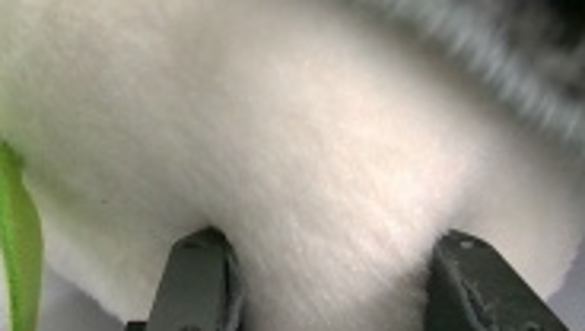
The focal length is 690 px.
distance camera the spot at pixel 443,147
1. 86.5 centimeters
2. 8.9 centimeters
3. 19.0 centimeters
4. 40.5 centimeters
2.
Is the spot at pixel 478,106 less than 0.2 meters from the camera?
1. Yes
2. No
1.
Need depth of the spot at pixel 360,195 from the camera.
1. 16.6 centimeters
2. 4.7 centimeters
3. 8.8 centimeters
3.
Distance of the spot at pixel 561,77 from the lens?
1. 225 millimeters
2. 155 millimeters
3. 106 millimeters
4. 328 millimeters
3.
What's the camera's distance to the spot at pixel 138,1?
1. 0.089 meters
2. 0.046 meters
1.
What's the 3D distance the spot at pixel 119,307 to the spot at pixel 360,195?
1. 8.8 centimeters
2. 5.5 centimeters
2.
